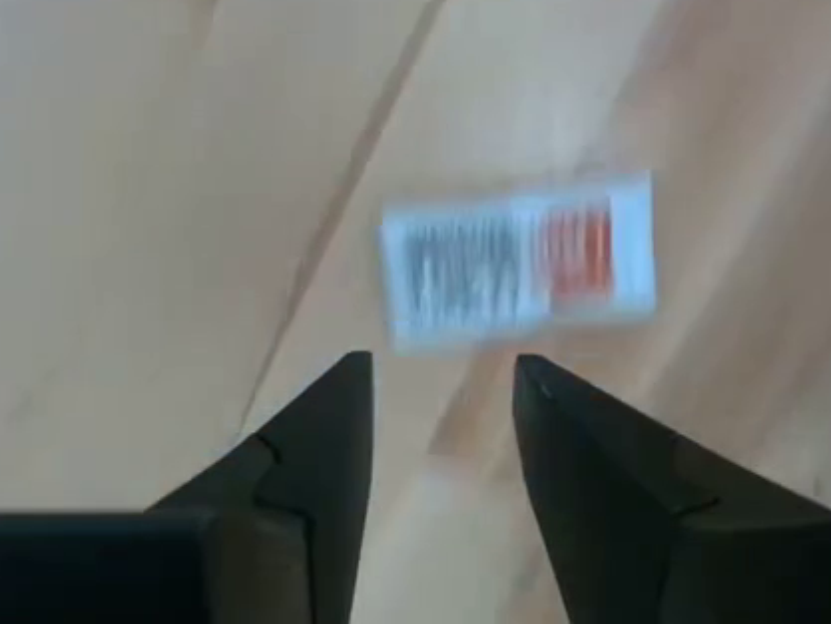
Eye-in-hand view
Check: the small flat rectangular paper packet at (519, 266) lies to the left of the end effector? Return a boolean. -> false
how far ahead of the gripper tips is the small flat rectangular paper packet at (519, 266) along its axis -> 4.7 centimetres forward.
